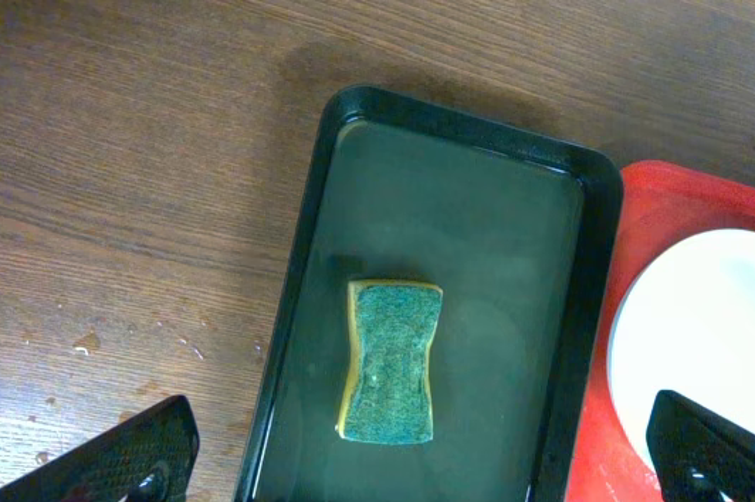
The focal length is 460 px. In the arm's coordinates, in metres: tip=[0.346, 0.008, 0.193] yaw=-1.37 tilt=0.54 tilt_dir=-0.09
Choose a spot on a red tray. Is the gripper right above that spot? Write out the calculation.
Red tray: pixel (681, 203)
Where the gripper would land: (371, 332)
Error right in the picture: about 0.228 m
Error up in the picture: about 0.090 m
Picture right, in the arm's axes = (cos(yaw), sin(yaw)) = (cos(-1.37), sin(-1.37)) = (0.199, -0.980)
Picture up, in the arm's axes = (-sin(yaw), cos(yaw)) = (0.980, 0.199)
Move = error right * picture right + error up * picture up = 0.228 * (0.199, -0.980) + 0.090 * (0.980, 0.199) = (0.134, -0.206) m
Target = tip + move = (0.346, 0.008) + (0.134, -0.206) = (0.480, -0.198) m
Length of the move = sqrt(0.134^2 + (-0.206)^2) = 0.246 m
Lined up (within 0.02 m)? 0.246 >= 0.02, so no
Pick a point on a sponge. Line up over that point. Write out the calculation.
Sponge: pixel (393, 305)
Where the gripper would land: (371, 332)
Error right in the picture: about 0.013 m
Error up in the picture: about 0.016 m
Picture right, in the arm's axes = (cos(yaw), sin(yaw)) = (cos(-1.37), sin(-1.37)) = (0.199, -0.980)
Picture up, in the arm's axes = (-sin(yaw), cos(yaw)) = (0.980, 0.199)
Move = error right * picture right + error up * picture up = 0.013 * (0.199, -0.980) + 0.016 * (0.980, 0.199) = (0.018, -0.010) m
Target = tip + move = (0.346, 0.008) + (0.018, -0.010) = (0.364, -0.002) m
Length of the move = sqrt(0.018^2 + (-0.010)^2) = 0.021 m
Lined up before moving (within 0.02 m)? 0.021 >= 0.02, so no
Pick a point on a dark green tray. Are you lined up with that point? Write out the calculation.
Dark green tray: pixel (457, 203)
Where the gripper would land: (371, 332)
Error right in the picture: about 0.057 m
Error up in the picture: about 0.082 m
Picture right, in the arm's axes = (cos(yaw), sin(yaw)) = (cos(-1.37), sin(-1.37)) = (0.199, -0.980)
Picture up, in the arm's axes = (-sin(yaw), cos(yaw)) = (0.980, 0.199)
Move = error right * picture right + error up * picture up = 0.057 * (0.199, -0.980) + 0.082 * (0.980, 0.199) = (0.092, -0.040) m
Target = tip + move = (0.346, 0.008) + (0.092, -0.040) = (0.438, -0.032) m
Length of the move = sqrt(0.092^2 + (-0.040)^2) = 0.100 m
Lined up (within 0.02 m)? 0.100 >= 0.02, so no
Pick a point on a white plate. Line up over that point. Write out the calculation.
White plate: pixel (728, 331)
Where the gripper would land: (371, 332)
Error right in the picture: about 0.266 m
Error up in the picture: about -0.003 m
Picture right, in the arm's axes = (cos(yaw), sin(yaw)) = (cos(-1.37), sin(-1.37)) = (0.199, -0.980)
Picture up, in the arm's axes = (-sin(yaw), cos(yaw)) = (0.980, 0.199)
Move = error right * picture right + error up * picture up = 0.266 * (0.199, -0.980) + (-0.003) * (0.980, 0.199) = (0.050, -0.261) m
Target = tip + move = (0.346, 0.008) + (0.050, -0.261) = (0.396, -0.253) m
Length of the move = sqrt(0.050^2 + (-0.261)^2) = 0.266 m
Lined up before moving (within 0.02 m)? 0.266 >= 0.02, so no
